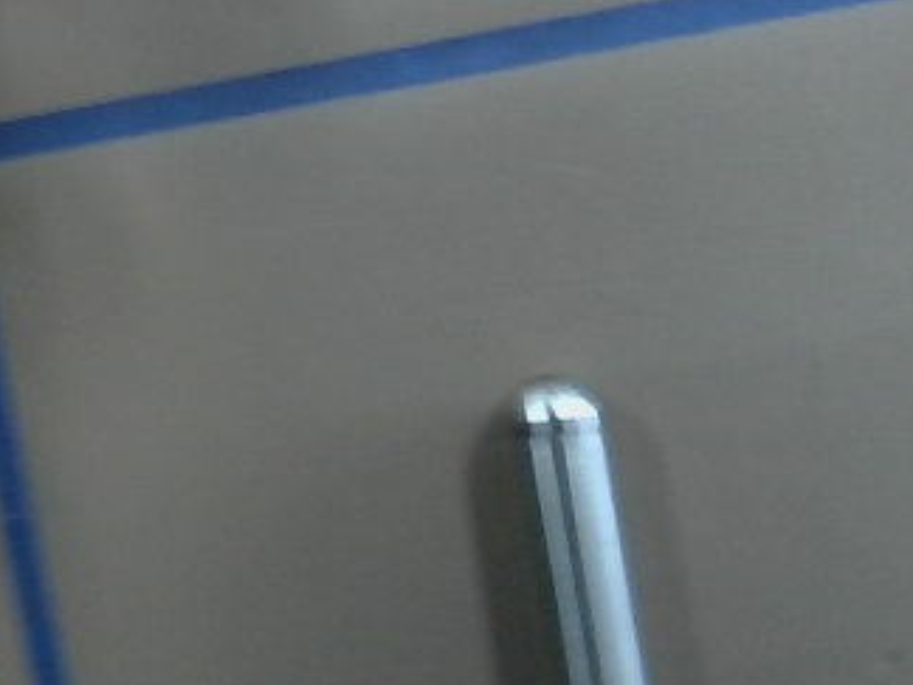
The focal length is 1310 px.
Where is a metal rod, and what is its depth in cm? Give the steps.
Pixel: (564, 435)
Endpoints: (565, 649), (634, 637)
Span in the image = √((634 − 565)² + (649 − 637)²) = 70 px
Real span ≈ 1.7 cm
Depth = focal length × real span ÷ span in the image = 1310 × 1.7 ÷ 70 = 31.8 cm
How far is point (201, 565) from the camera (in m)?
0.325
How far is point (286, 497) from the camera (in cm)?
32.2
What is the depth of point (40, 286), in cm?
32.6
